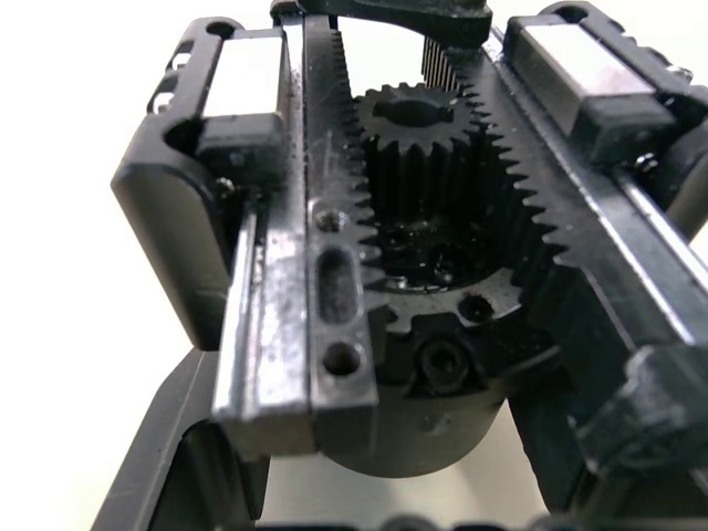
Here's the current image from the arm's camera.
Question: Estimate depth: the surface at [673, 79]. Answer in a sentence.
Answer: The surface at [673, 79] sits about 58 mm away.

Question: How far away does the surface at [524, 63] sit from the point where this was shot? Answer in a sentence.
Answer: That's 63 mm.

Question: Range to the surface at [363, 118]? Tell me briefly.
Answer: Maybe 69 mm.

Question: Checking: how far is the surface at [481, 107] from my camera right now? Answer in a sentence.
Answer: The surface at [481, 107] sits about 63 mm away.

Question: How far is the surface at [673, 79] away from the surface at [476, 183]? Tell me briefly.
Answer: Looks like 29 mm.

